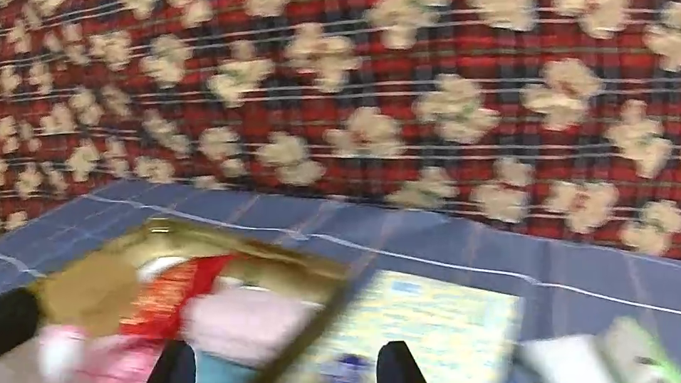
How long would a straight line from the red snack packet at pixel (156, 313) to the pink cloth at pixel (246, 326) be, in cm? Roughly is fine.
It's about 7 cm.

